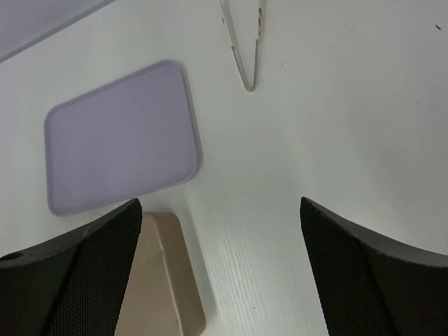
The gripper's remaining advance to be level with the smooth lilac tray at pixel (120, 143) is 0.277 meters.
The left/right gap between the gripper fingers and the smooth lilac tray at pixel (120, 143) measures 0.181 meters left.
